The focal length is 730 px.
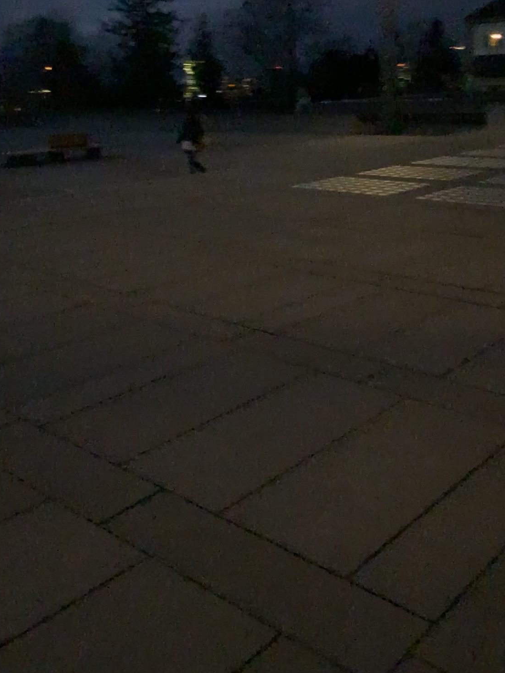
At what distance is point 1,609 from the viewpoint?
2795 mm

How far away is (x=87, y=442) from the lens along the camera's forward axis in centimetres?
412

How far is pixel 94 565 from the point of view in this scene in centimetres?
304

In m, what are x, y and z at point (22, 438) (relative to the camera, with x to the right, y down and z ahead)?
(-1.31, 0.58, 4.19)

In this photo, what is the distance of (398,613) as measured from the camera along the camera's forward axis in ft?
8.83

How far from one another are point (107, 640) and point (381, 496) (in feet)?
4.79

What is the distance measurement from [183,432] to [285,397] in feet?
2.43

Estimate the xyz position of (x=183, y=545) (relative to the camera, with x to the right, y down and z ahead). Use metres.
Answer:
(-0.30, 0.91, 3.16)

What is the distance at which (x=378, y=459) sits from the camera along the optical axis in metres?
3.81

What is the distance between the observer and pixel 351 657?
8.16ft

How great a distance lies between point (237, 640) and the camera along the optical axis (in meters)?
2.59

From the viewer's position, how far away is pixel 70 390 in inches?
189

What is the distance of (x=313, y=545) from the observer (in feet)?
10.2

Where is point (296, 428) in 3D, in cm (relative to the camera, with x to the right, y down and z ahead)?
(25, 53, 419)
